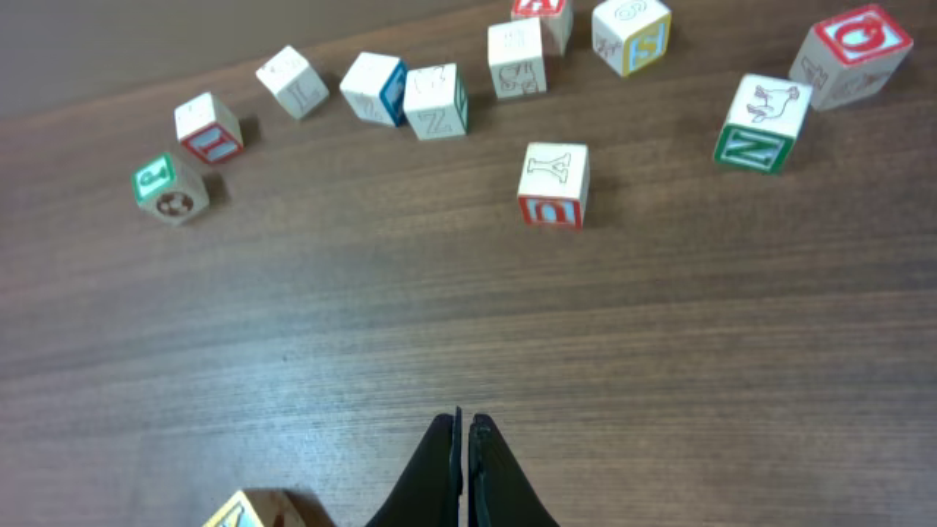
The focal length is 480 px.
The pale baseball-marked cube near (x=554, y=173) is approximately 3.2 cm in width.
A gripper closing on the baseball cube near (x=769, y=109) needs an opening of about 3.1 cm.
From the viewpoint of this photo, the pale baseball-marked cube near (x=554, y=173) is 22.7 cm away.
